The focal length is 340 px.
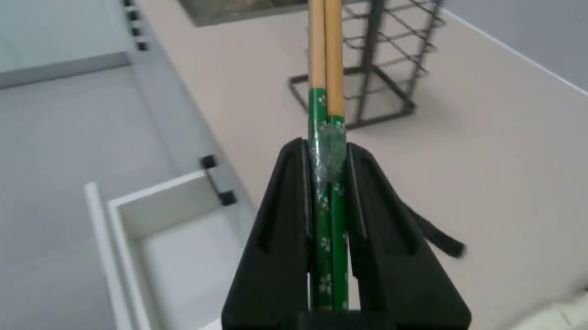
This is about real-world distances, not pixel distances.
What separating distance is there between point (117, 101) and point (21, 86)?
501mm

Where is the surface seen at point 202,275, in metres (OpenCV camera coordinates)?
(-0.195, 0.235, 0.723)

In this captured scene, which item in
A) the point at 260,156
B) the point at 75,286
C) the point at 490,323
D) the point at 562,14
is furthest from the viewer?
the point at 75,286

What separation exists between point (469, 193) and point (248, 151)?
0.297 metres

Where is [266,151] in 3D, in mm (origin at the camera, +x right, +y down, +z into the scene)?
(-35, -18, 430)

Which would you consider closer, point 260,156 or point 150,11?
point 260,156

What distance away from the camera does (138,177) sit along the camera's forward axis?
131.9 centimetres

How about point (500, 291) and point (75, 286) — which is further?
point (75, 286)

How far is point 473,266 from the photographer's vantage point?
365 millimetres

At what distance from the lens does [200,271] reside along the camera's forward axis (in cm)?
72.7

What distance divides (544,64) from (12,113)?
195.4cm

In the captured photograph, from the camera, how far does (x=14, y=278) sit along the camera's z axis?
1.068 metres

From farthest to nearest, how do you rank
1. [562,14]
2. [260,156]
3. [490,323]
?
[562,14] > [260,156] > [490,323]

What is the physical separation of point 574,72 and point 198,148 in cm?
65.6

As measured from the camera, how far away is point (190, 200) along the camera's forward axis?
737 millimetres

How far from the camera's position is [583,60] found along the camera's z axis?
1.769 feet

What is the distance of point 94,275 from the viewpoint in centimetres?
107.9

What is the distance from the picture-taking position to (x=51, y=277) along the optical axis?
1072 millimetres

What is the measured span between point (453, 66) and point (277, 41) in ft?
1.117

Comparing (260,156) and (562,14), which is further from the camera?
(562,14)

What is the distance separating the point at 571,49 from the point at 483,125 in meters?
0.197

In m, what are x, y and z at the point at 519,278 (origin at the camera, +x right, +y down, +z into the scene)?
(0.249, 0.125, 0.365)

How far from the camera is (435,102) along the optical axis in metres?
0.574
